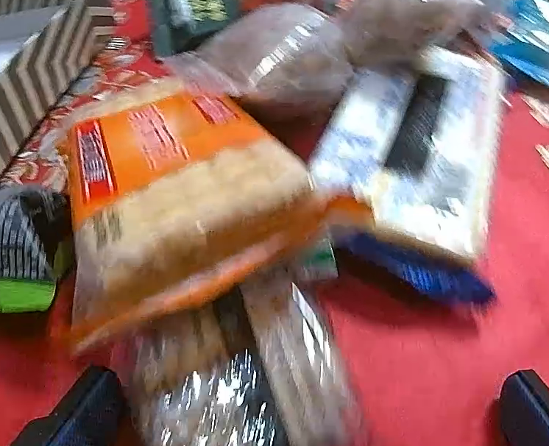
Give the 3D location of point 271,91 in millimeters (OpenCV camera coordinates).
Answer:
(-1, -41, 137)

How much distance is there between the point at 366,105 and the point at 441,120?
0.027 meters

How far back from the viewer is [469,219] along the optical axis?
4.77 inches

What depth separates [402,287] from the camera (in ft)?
0.426

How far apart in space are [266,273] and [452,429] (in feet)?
0.208

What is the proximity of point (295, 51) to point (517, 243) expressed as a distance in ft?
0.325

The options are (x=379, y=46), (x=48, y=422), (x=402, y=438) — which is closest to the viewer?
(x=48, y=422)

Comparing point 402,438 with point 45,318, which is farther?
point 45,318

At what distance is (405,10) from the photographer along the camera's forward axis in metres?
0.149

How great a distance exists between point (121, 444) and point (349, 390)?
0.206ft

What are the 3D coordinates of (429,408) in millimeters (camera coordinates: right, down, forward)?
(40, 48, 107)

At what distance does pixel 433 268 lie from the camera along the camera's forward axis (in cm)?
11.7

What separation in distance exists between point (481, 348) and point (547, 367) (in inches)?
0.87

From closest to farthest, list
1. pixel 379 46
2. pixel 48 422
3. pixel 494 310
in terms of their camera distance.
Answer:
pixel 48 422
pixel 494 310
pixel 379 46

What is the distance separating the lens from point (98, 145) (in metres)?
0.130

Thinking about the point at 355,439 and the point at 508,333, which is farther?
the point at 508,333

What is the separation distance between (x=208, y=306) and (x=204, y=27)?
0.166 metres

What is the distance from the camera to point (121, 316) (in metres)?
0.091

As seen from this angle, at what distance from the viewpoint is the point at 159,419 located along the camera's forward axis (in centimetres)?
9.1

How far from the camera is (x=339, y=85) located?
15.5 cm

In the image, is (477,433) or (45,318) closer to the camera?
(477,433)

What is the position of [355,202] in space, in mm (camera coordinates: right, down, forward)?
(18, -5, 101)

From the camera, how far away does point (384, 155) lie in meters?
0.140
